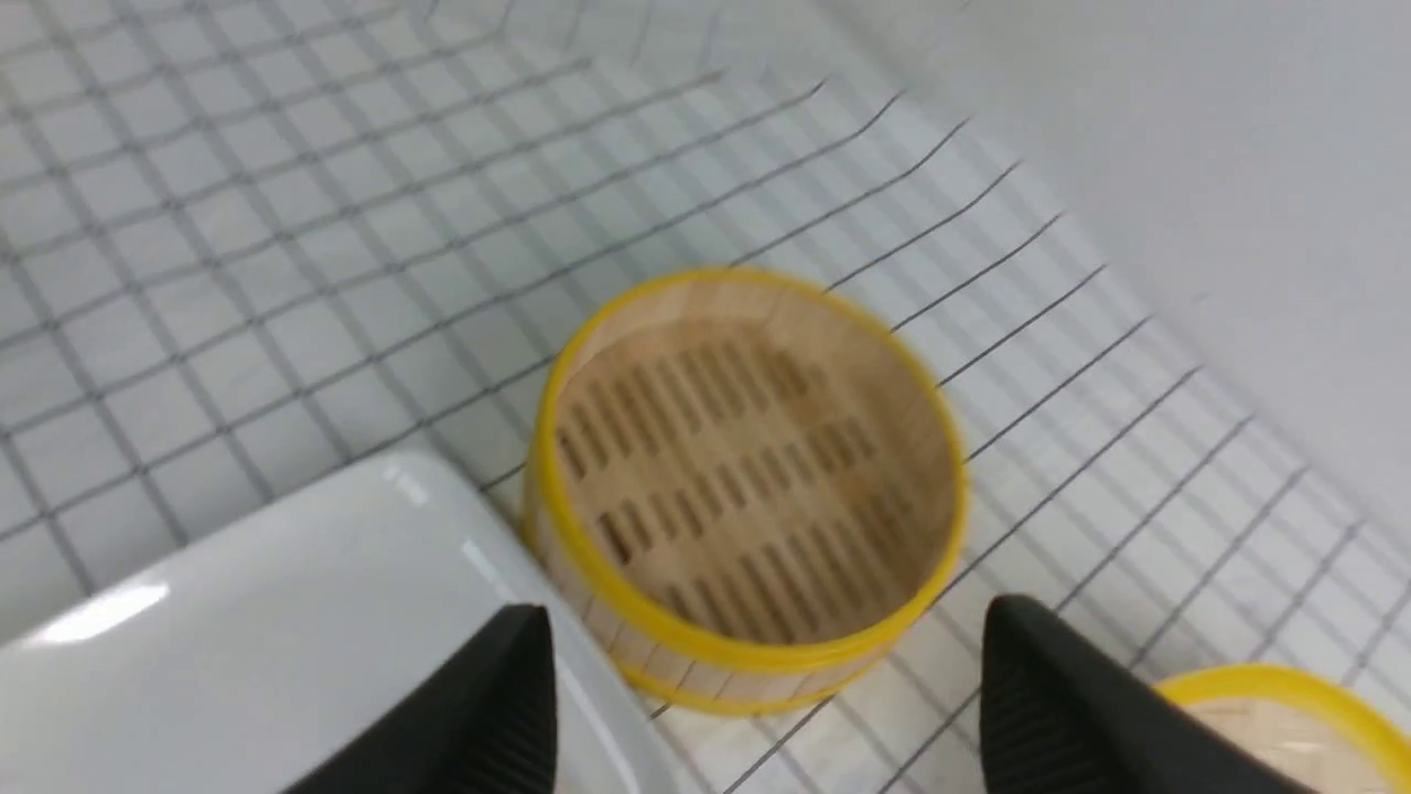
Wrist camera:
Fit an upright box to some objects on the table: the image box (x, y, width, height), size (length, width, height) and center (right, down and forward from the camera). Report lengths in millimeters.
- yellow round bamboo steamer: [523, 270, 442, 443]; [227, 215, 63]; [22, 42, 514] mm

